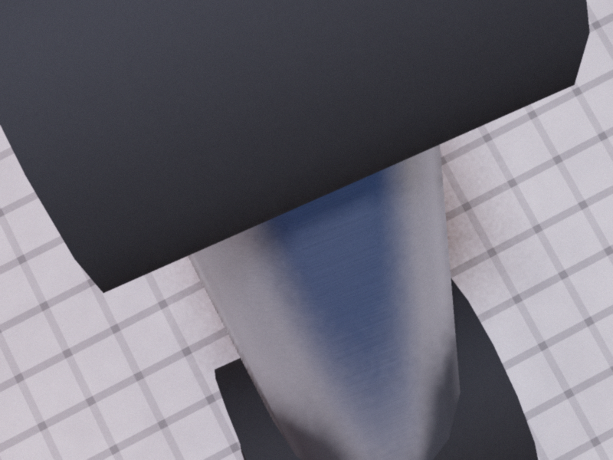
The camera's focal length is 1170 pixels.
**The spot at pixel (355, 38) — depth?**
18.3 centimeters.

**I want to know how far the spot at pixel (355, 38) is from the spot at pixel (319, 444).**
20.6 centimeters.

**Estimate how far from the lens the spot at pixel (217, 39) is.**
17.8 centimeters.

**how far away is the spot at pixel (209, 386) from the camera in this shot**
58.0 centimeters.

**Give me the range from the camera to the spot at pixel (523, 458).**
41.5 centimeters.

**Depth of the spot at pixel (441, 189) from the viewer?**
27.9 centimeters.

**Nearer to camera: the spot at pixel (319, 444), or the spot at pixel (136, 129)?**
The spot at pixel (136, 129).

**distance the spot at pixel (136, 129) and the spot at pixel (209, 386)**
41.1 centimeters.

